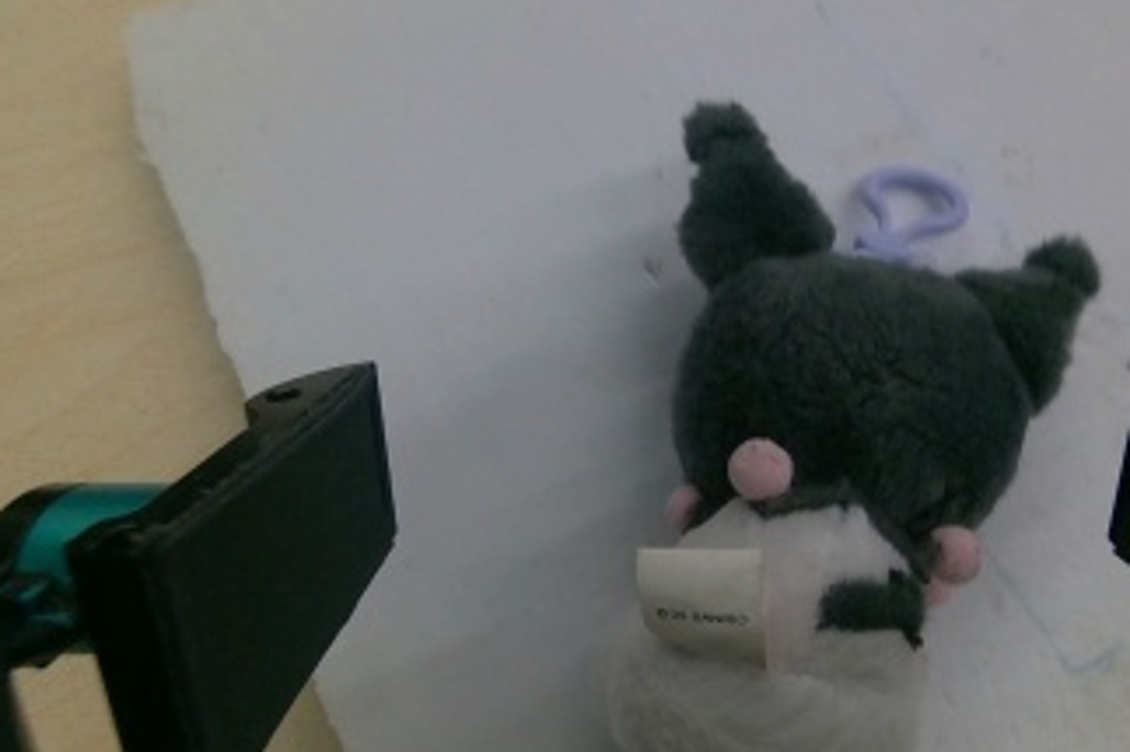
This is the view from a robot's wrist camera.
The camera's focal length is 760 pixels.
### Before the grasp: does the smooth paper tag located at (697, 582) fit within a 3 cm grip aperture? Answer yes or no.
Yes.

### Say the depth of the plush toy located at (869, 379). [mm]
127 mm.

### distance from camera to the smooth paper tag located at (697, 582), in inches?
4.2 in.

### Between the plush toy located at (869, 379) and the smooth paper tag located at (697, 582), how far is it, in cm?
4.5 cm.

